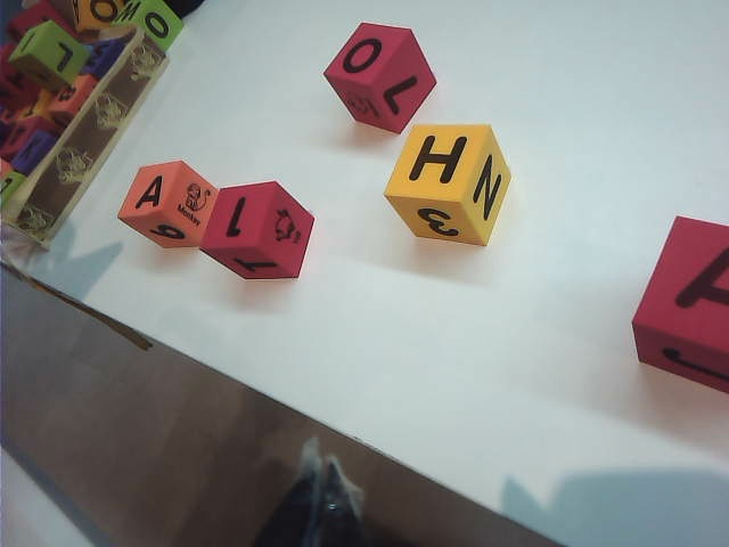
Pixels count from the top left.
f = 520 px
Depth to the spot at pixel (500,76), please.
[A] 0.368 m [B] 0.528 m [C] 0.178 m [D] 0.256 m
A
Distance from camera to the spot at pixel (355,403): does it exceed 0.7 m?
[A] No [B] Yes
A
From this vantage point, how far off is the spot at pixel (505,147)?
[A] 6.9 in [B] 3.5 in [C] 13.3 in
C
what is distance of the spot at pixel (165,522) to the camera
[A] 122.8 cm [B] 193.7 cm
A
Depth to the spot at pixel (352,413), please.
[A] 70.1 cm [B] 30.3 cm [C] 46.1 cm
B
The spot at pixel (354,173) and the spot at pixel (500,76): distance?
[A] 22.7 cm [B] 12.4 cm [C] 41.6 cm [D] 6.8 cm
B
